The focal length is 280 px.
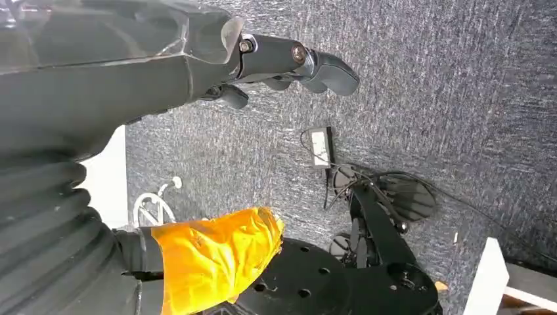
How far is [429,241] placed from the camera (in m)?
0.639

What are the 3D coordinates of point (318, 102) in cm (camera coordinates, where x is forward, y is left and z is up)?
(72.1, -9.0, 14.3)

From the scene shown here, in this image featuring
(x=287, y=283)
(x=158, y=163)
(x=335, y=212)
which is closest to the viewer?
(x=287, y=283)

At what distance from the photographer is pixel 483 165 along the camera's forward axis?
56.0cm

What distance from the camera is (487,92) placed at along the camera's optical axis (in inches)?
21.18

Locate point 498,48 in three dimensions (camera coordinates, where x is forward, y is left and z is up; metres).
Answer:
(0.518, -0.401, 0.205)

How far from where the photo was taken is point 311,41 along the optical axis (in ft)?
2.308

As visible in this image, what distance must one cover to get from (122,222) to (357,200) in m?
1.169

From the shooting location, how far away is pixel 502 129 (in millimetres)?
535

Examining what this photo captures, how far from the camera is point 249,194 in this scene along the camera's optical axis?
35.19 inches

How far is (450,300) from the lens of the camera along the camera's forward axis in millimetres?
639

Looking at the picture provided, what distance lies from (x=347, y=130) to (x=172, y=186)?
0.726 m

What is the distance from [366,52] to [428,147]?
0.835 feet

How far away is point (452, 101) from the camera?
1.870ft

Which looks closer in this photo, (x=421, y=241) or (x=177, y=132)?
(x=421, y=241)

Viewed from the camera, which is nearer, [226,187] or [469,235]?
[469,235]

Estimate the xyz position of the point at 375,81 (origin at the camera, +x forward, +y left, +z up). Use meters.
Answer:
(0.641, -0.211, 0.178)

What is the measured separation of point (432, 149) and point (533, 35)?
257 millimetres

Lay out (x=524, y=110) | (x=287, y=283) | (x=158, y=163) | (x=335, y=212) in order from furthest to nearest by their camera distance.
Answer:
(x=158, y=163), (x=335, y=212), (x=524, y=110), (x=287, y=283)

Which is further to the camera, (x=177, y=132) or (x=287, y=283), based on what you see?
(x=177, y=132)

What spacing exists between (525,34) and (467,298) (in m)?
0.548

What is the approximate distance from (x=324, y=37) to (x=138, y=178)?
96.5cm

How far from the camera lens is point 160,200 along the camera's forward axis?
1.044 m
